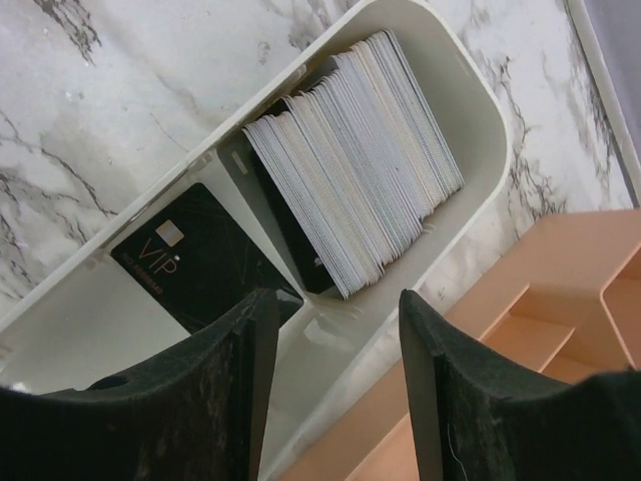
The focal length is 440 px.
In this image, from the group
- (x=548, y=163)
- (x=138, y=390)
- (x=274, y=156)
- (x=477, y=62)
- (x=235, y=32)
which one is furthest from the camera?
(x=548, y=163)

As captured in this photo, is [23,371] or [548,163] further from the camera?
[548,163]

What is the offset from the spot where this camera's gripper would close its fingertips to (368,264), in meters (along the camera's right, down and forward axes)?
(0.016, -0.009, 0.049)

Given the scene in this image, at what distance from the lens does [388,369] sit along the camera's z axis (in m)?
0.267

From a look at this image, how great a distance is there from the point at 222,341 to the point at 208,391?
0.017 metres

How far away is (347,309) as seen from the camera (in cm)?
20.7

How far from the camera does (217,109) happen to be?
0.227 meters

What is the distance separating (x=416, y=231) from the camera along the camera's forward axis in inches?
8.16

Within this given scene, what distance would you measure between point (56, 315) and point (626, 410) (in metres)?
0.221

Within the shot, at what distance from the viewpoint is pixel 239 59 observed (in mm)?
231

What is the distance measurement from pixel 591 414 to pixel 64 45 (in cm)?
23.9

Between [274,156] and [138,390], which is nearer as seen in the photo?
[138,390]

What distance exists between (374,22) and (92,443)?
0.192 metres

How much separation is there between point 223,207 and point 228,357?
14.1 cm

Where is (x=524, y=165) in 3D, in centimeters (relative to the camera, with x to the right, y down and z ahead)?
(15.0, -5.5, 30.9)

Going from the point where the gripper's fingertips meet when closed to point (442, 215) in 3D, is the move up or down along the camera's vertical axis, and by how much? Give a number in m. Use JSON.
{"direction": "up", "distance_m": 0.032}

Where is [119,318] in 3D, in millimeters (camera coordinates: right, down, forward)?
(-93, 36, 209)

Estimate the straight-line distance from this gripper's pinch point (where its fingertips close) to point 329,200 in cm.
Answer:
5.5

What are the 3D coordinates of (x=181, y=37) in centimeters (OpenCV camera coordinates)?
(-6.8, -10.1, 22.0)

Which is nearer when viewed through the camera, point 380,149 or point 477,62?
point 380,149

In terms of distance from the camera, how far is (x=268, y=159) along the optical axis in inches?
7.08

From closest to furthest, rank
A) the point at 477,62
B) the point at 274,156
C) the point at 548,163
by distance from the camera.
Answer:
the point at 274,156
the point at 477,62
the point at 548,163

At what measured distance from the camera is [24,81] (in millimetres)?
197

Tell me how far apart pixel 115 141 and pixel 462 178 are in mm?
168

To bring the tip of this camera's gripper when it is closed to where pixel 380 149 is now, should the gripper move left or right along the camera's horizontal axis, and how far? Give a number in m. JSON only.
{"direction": "right", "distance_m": 0.022}

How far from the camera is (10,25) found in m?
0.195

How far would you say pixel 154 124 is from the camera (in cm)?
21.6
